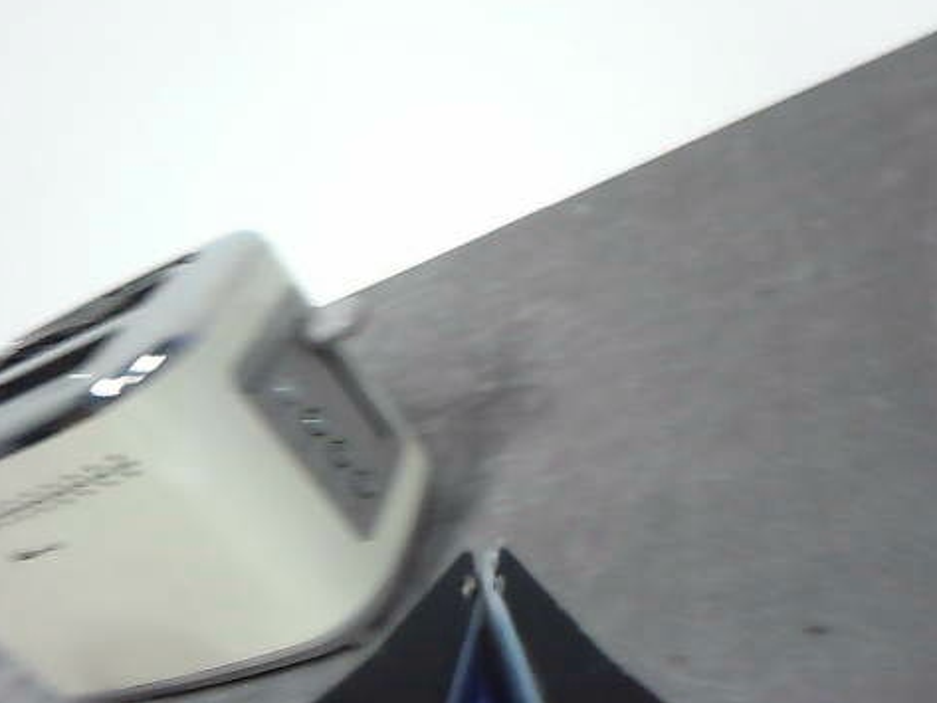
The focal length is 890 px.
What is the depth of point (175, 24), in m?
0.749
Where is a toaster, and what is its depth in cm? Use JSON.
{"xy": [135, 502], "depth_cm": 38.5}
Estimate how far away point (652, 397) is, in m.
0.487
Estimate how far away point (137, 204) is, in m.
0.859
